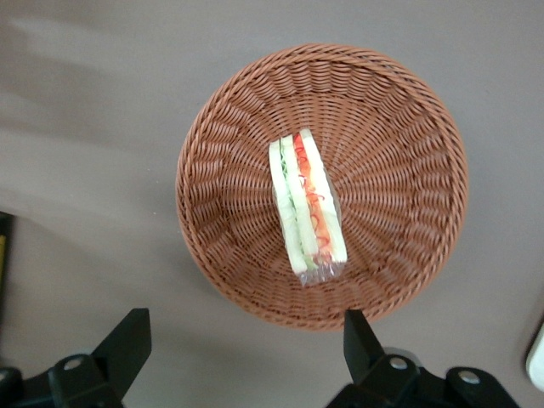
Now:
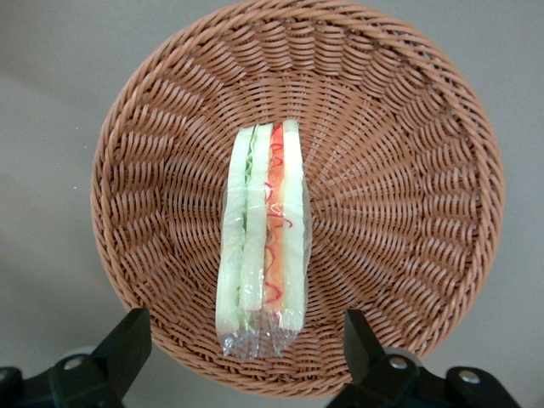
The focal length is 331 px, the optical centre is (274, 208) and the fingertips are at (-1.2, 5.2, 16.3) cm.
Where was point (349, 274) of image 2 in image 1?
[370, 231]
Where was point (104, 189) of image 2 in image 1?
[187, 205]
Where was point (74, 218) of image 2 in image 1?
[157, 235]
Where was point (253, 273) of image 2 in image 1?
[307, 232]
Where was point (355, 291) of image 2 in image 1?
[377, 242]
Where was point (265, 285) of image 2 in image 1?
[317, 238]
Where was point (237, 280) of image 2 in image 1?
[298, 239]
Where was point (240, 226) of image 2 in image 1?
[290, 206]
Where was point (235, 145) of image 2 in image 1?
[270, 155]
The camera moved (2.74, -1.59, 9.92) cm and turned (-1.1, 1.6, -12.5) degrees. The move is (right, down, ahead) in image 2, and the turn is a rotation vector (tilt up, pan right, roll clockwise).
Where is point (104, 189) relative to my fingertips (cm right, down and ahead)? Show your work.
Same point in image 1: (187, 205)
Lens distortion: small
Corrected for the turn = (187, 205) rotated by (1.1, -1.6, 12.5) degrees = (180, 179)
Disparity in x = 180 - 104 = 76 px
Pixels from centre = 180 - 274 = -94 px
Depth = (focal length · move right - pixels from centre · move ahead) / disparity = (331 · 2.74 - (-94) · 9.92) / 76 = (906.94 - (-932.48)) / 76 = 1839.42 / 76 = 24.2 cm
Right of the camera = (x - centre x) · depth / focal length = (104 - 274) · 24.2 / 331 = -12.4 cm
Down from the camera = (y - centre y) · depth / focal length = (189 - 208) · 24.2 / 331 = -1.4 cm
Offset = (right, down, depth) - fingertips = (-12.4, -1.4, 24.2) - (-1.2, 5.2, 16.3) = (-11.2, -6.6, 7.9) cm
Between the fingers? no
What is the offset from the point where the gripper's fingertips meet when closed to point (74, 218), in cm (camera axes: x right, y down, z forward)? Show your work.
Same point in image 1: (157, 235)
Lens distortion: small
Corrected for the turn = (157, 235) rotated by (1.1, -1.6, 12.5) degrees = (144, 202)
Disparity in x = 144 - 74 = 70 px
Pixels from centre = 144 - 274 = -130 px
Depth = (focal length · move right - pixels from centre · move ahead) / disparity = (331 · 2.74 - (-130) · 9.92) / 70 = (906.94 - (-1289.6)) / 70 = 2196.54 / 70 = 31.4 cm
Right of the camera ≈ -19.2 cm
Down from the camera ≈ 1.0 cm
Offset = (right, down, depth) - fingertips = (-19.2, 1.0, 31.4) - (-1.2, 5.2, 16.3) = (-18.0, -4.2, 15.1) cm
Between the fingers? no
